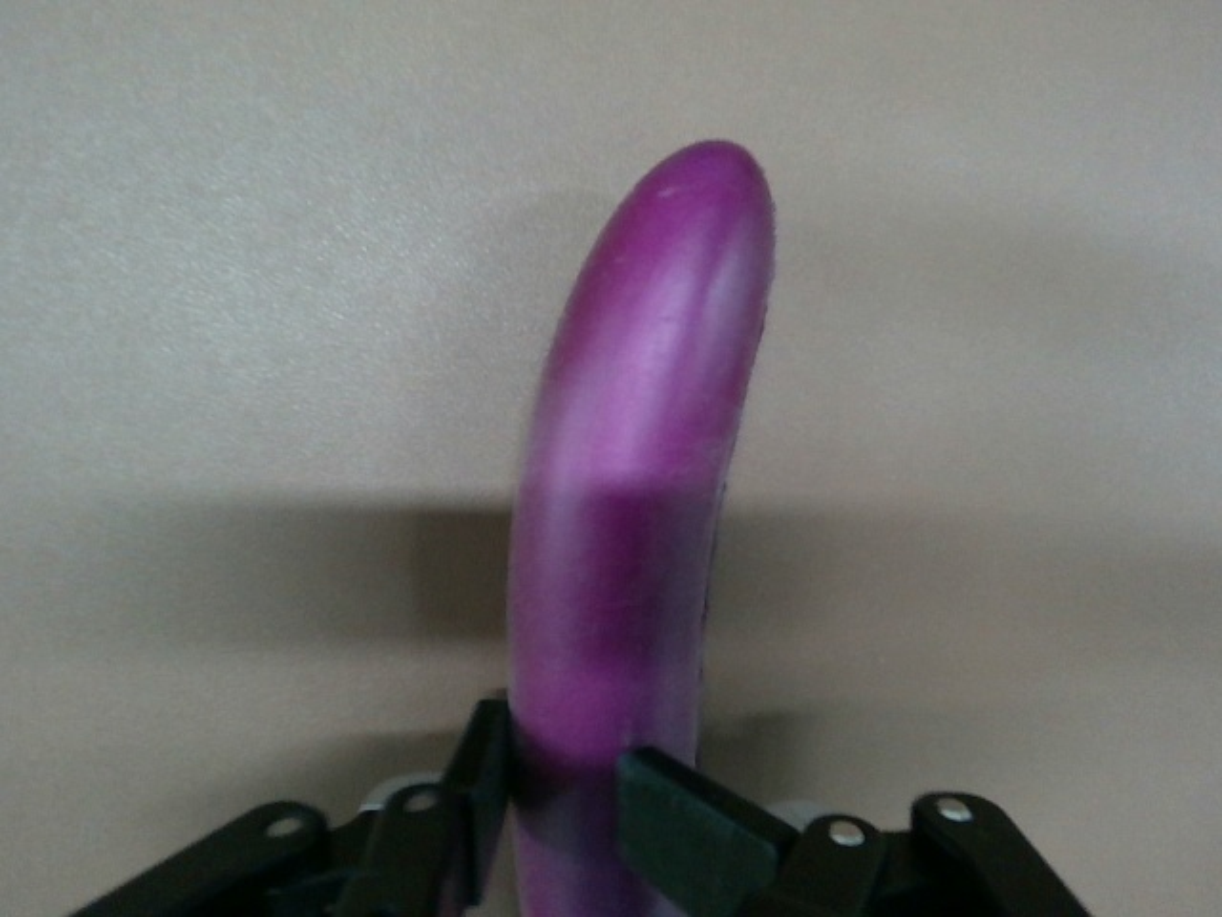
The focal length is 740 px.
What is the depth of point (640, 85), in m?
0.164
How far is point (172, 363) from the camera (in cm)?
14.5
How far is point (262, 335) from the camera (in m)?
0.149
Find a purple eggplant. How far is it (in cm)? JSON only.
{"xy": [638, 409], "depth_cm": 12.5}
